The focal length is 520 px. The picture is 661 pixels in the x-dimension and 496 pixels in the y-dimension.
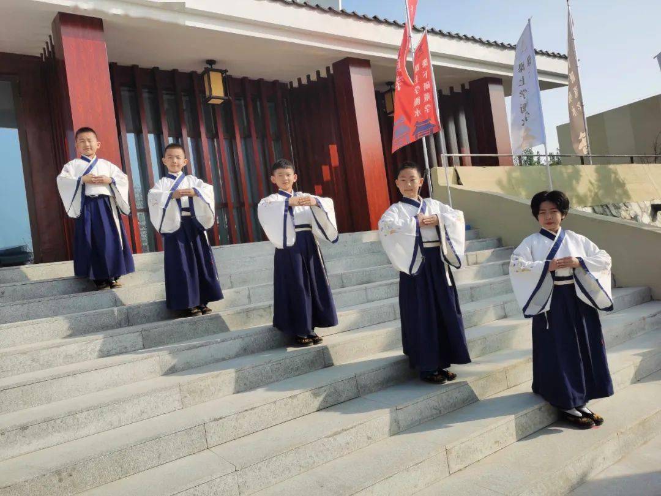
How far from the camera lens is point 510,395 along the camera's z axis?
4.06 m

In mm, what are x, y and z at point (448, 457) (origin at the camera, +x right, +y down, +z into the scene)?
(741, 1309, 3236)

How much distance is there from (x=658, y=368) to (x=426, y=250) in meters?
2.77

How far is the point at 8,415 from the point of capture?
333 centimetres

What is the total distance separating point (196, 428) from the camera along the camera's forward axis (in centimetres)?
318

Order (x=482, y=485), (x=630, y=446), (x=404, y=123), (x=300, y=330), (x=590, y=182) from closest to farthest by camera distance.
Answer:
(x=482, y=485) < (x=630, y=446) < (x=300, y=330) < (x=404, y=123) < (x=590, y=182)

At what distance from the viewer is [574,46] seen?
11.7 m

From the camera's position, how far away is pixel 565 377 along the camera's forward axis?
11.9 feet

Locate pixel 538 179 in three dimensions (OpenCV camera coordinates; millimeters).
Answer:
(4334, -1423, 10781)

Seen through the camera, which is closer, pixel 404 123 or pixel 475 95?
pixel 404 123

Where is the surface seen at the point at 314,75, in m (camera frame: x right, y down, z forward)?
(-0.31, -3.29, 9.84)

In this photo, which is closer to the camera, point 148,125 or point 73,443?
point 73,443

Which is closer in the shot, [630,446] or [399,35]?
[630,446]

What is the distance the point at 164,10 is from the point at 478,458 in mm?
6664

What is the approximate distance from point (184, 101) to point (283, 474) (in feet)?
24.8

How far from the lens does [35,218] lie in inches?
295

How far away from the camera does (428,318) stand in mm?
4008

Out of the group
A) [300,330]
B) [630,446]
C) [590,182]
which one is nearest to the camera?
[630,446]

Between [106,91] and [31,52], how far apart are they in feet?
5.79

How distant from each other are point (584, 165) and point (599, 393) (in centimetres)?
889

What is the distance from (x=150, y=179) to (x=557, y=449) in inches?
277

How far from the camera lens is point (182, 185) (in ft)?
16.4

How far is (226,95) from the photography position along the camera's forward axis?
8.76 m
